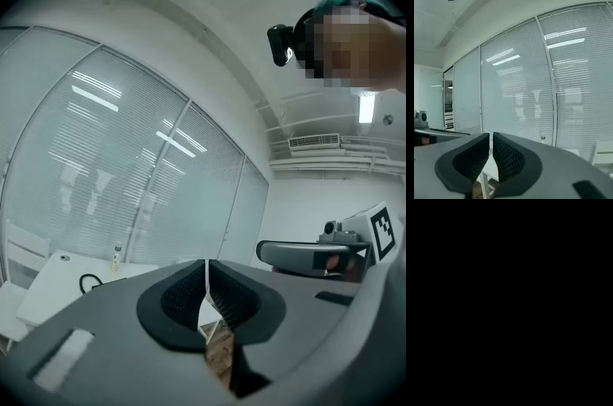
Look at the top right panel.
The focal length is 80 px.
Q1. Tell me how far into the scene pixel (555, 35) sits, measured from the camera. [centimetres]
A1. Approximately 85.8 cm.

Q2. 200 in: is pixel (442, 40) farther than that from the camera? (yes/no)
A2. no

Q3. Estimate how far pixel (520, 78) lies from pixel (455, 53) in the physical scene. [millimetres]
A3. That's roughly 2269 mm.

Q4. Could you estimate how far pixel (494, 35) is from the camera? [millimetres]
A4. Around 1235 mm.

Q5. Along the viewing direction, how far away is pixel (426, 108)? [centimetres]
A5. Close to 184.2 cm.

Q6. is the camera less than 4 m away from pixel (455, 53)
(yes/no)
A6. yes

